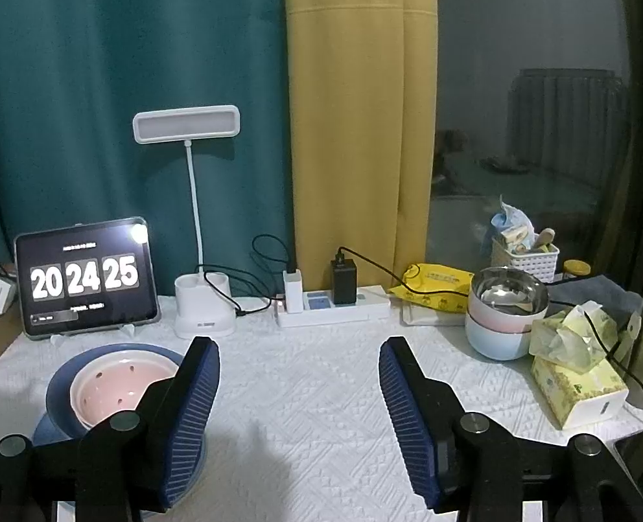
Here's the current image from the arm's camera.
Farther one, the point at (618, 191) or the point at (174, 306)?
The point at (618, 191)

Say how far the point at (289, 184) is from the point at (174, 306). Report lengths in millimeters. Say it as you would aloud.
Three hundred four millimetres

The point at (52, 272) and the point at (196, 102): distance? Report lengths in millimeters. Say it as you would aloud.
Three hundred seventy-three millimetres

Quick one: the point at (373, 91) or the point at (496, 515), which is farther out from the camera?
The point at (373, 91)

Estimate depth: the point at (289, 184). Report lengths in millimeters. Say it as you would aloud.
Six hundred eighty millimetres

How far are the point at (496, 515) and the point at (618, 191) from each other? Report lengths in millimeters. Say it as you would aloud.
One thousand four hundred fifty-five millimetres

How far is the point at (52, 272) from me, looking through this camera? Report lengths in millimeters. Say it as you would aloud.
Five hundred fifty-seven millimetres

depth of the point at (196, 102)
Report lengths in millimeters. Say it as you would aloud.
Five hundred sixty-six millimetres

